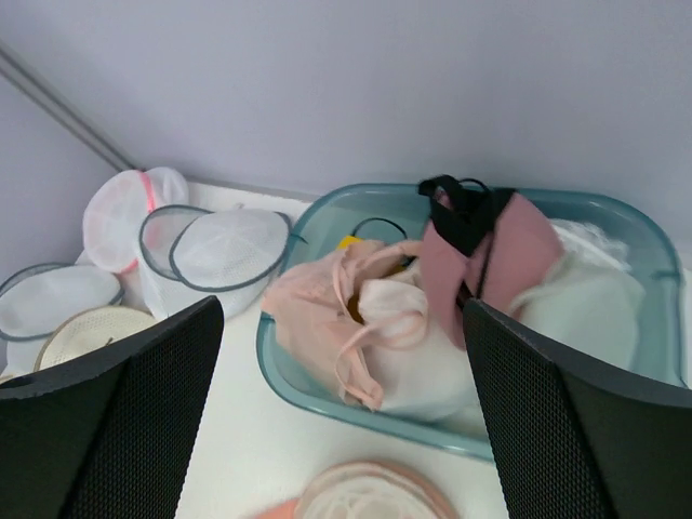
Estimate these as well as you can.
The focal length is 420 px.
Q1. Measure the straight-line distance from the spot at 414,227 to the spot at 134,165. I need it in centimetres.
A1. 56.6 centimetres

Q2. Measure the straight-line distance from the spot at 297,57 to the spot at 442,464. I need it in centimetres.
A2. 38.8 centimetres

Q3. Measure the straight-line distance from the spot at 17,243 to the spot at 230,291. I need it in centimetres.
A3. 39.3 centimetres

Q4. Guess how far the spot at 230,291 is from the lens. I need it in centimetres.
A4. 50.9 centimetres

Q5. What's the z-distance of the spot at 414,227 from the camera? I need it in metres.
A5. 0.455 metres

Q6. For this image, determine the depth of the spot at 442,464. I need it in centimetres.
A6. 39.4 centimetres

